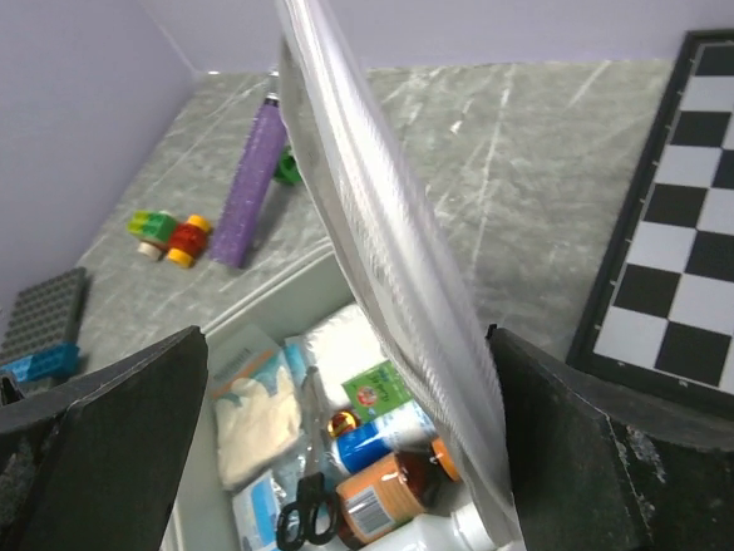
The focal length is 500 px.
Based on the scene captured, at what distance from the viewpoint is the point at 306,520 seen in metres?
0.33

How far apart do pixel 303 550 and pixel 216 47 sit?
72.2cm

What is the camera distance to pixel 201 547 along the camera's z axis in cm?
35.0

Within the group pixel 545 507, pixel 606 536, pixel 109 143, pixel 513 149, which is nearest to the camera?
pixel 606 536

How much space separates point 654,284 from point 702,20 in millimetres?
246

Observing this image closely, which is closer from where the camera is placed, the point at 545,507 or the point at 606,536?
the point at 606,536

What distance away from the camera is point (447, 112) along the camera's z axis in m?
0.53

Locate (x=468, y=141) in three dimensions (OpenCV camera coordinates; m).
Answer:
(0.103, -0.136, 0.500)

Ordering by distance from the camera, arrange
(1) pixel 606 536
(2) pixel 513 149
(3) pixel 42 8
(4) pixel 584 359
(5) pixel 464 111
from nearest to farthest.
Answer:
(1) pixel 606 536 < (4) pixel 584 359 < (2) pixel 513 149 < (5) pixel 464 111 < (3) pixel 42 8

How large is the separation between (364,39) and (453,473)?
0.51 metres

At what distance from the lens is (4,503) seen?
0.07 m

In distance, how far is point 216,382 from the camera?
43.9cm

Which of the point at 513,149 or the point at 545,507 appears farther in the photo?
the point at 513,149

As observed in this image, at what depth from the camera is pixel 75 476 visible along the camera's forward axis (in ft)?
0.27

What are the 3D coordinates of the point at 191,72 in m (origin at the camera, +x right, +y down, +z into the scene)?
(-0.306, -0.354, 0.854)

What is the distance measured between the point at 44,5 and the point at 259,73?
0.29 m

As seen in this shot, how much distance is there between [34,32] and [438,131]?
57.3 centimetres

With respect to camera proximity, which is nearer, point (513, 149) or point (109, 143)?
point (513, 149)

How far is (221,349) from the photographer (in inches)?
16.79

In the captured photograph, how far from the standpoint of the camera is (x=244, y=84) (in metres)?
0.75

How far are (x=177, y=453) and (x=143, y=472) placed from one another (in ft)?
0.06

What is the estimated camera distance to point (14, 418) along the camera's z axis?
8.0 cm

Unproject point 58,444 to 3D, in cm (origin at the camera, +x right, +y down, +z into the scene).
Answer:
(-4.9, 2.7, 7.8)
